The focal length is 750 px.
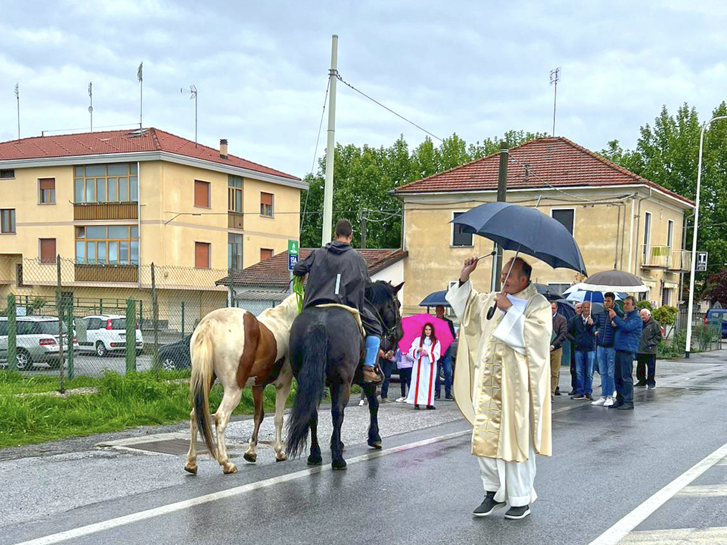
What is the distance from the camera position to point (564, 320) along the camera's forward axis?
1351 centimetres

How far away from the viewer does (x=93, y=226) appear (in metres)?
41.0

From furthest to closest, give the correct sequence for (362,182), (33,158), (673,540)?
(362,182), (33,158), (673,540)

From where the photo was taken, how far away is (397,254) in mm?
34841

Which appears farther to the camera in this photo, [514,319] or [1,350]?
[1,350]

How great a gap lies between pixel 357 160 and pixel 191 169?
19168 millimetres

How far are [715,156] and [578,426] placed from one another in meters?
41.1

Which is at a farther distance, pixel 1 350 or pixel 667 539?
pixel 1 350

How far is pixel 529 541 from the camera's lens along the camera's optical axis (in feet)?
16.4

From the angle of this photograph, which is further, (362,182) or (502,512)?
(362,182)

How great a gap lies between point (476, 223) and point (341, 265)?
7.09ft

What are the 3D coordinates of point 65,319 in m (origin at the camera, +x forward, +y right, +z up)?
(13.92, -5.49, -0.87)

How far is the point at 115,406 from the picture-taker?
1019 centimetres

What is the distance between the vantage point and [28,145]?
45.6 m

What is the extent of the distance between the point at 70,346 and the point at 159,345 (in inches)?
83.1

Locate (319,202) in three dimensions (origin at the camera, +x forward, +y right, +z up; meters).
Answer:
(61.19, -3.62, 5.72)

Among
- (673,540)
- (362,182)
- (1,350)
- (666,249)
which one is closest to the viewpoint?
(673,540)

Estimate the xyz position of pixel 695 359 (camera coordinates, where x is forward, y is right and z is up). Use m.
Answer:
(27.90, 12.63, -3.30)

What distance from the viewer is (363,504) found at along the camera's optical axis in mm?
5847

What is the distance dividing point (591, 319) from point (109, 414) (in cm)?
900

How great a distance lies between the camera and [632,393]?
497 inches

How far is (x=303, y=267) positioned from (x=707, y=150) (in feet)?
149

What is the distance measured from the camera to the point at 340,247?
7426 millimetres
